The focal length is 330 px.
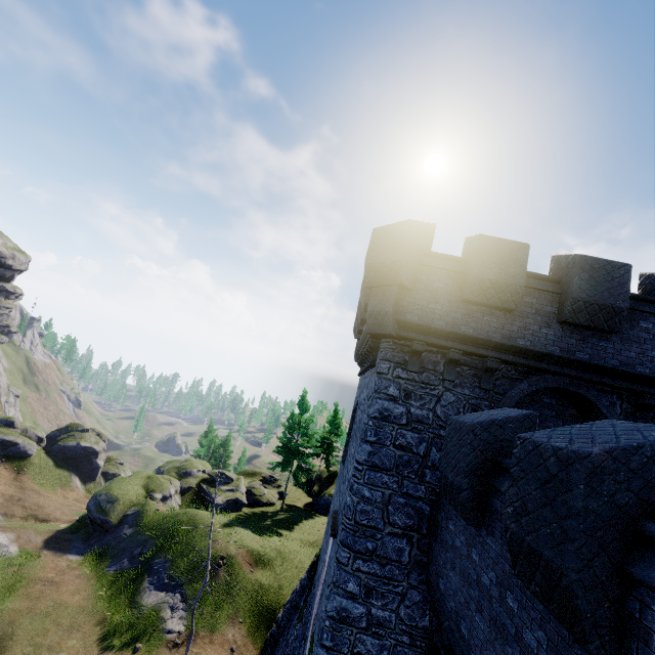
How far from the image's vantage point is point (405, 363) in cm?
916

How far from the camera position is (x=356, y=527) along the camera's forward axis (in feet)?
27.8

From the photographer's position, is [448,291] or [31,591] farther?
[31,591]

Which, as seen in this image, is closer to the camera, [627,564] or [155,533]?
[627,564]

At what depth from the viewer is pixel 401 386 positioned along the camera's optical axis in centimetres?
905

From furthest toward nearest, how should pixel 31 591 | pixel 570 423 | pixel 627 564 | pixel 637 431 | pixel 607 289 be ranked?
pixel 31 591, pixel 570 423, pixel 607 289, pixel 637 431, pixel 627 564

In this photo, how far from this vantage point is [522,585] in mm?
4535

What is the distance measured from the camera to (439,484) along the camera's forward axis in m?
8.55

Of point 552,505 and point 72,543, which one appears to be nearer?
point 552,505

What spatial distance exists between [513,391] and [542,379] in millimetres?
878

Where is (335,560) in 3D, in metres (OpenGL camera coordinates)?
(0.20, -6.13, -8.62)

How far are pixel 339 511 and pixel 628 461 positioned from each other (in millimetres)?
9209

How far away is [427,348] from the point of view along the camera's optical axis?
9.21 meters

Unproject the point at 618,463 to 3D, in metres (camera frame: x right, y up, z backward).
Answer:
(2.93, -1.37, -3.30)

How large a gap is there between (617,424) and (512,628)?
3.17m

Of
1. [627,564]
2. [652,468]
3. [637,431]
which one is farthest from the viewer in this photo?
[637,431]

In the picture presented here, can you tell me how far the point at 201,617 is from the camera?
16.3 metres

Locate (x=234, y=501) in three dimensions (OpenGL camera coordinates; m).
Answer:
(-8.90, -16.78, -31.48)

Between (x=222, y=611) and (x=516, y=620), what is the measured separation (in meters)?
17.7

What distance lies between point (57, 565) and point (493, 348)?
27.2m

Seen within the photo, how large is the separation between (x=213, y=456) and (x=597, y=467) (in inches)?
2541

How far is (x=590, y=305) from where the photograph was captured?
327 inches

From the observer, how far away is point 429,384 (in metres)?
9.02
